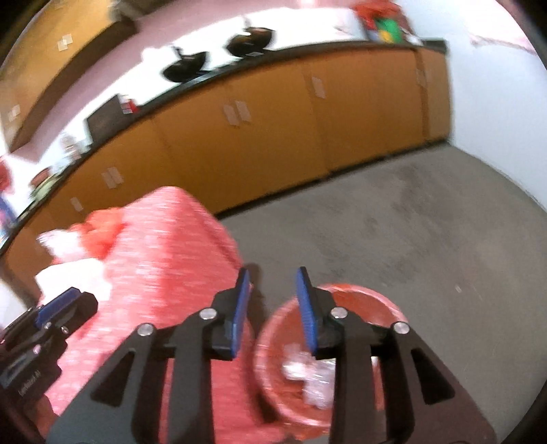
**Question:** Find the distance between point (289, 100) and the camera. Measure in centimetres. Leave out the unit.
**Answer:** 88.2

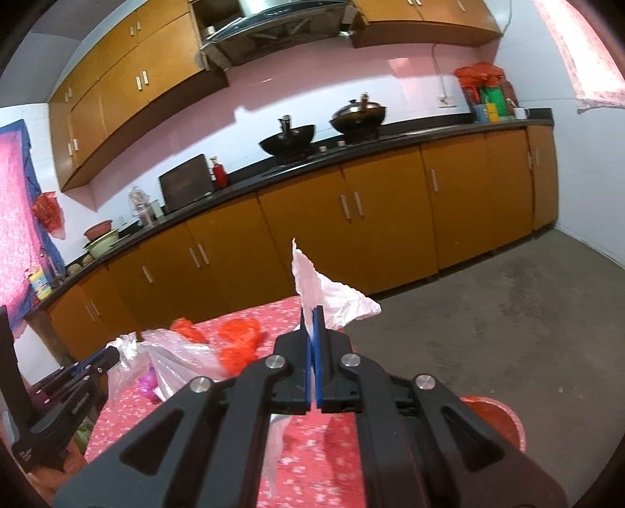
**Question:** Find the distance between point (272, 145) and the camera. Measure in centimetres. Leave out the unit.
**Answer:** 110.5

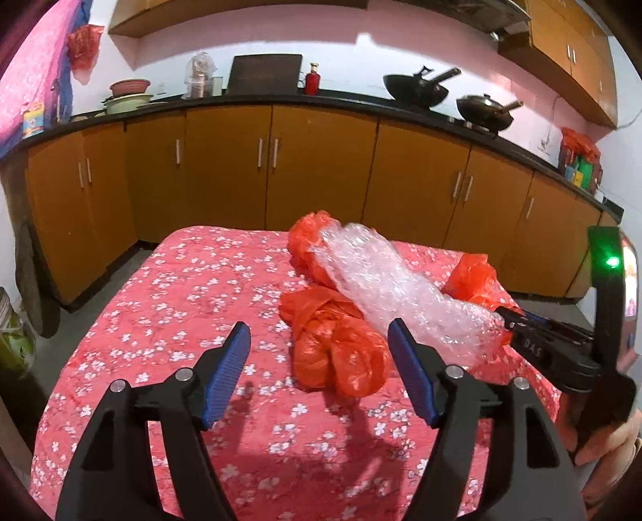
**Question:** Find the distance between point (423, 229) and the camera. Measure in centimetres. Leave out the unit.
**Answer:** 95.6

